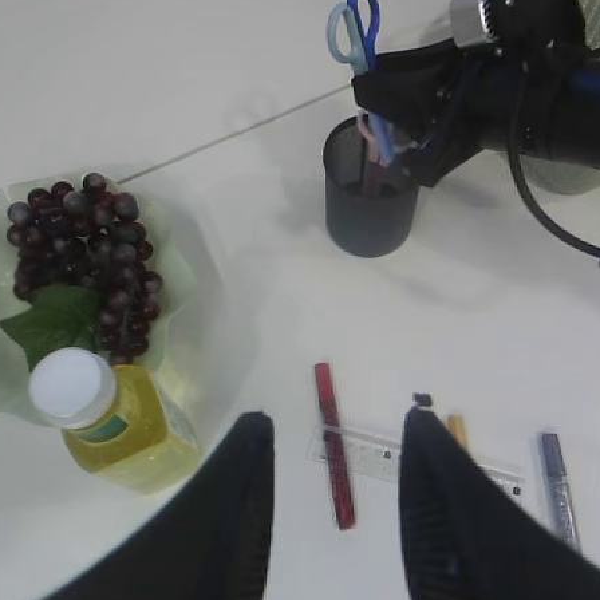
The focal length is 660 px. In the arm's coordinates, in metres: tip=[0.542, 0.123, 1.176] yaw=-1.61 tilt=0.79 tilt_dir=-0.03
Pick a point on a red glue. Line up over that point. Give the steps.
Red glue: at (332, 446)
Spot straight below the gripper: (332, 549)
Gap right in the image ≈ -0.001 m
Gap up in the image ≈ 0.074 m
Image right, in the arm's axes = (cos(yaw), sin(yaw)) = (cos(-1.61), sin(-1.61)) = (-0.039, -0.999)
Image up, in the arm's axes = (-sin(yaw), cos(yaw)) = (0.999, -0.039)
Move = gap right × image right + gap up × image up = -0.001 × (-0.039, -0.999) + 0.074 × (0.999, -0.039) = (0.074, -0.002) m
Target = tip + move = (0.542, 0.123) + (0.074, -0.002) = (0.616, 0.121) m
Length of the move = √(0.074² + (-0.002)²) = 0.074 m
Already lined up (within 0.02 m)? 0.074 ≥ 0.02, so no
